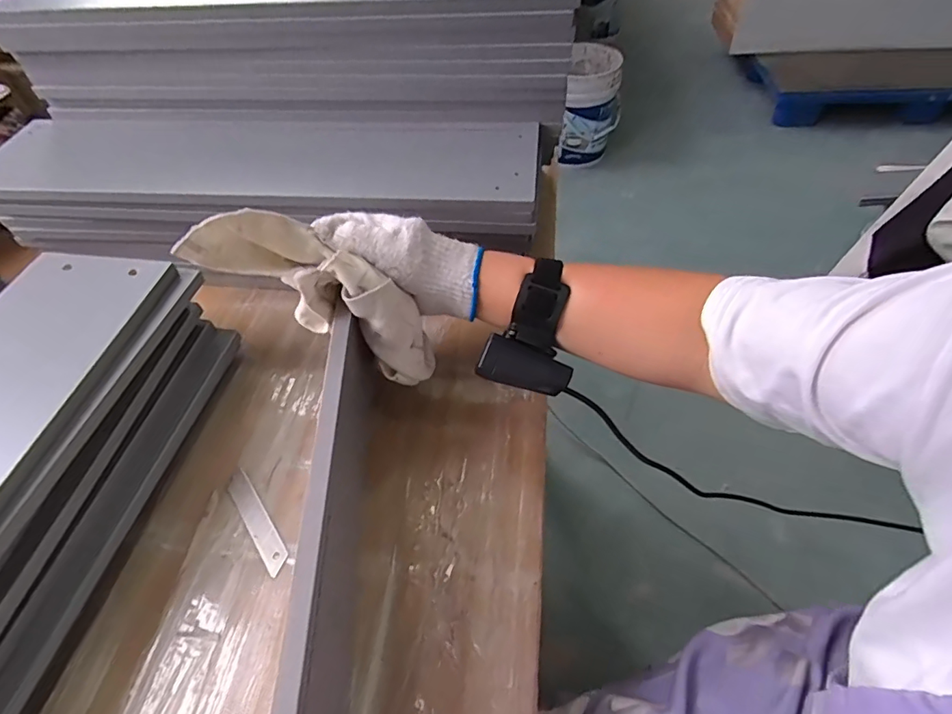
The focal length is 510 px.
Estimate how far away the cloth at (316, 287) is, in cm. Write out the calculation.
Edge pixels: (189, 229), (435, 369)
Physical span ~ 21.1 cm
Apparent span = sqrt((435 - 189)**2 + (369 - 229)**2) = 283 px
Distance = focal length * physical span / apparent span = 510 * 21.1 / 283 = 38.0 cm
